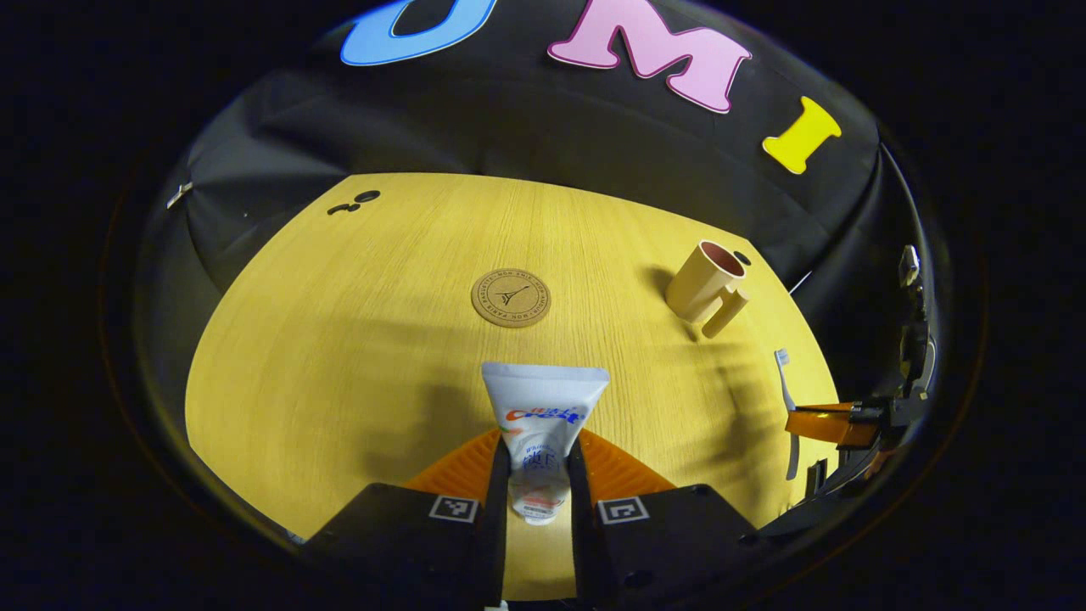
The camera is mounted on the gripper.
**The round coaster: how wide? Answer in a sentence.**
In reality, the round coaster is 89 mm wide.

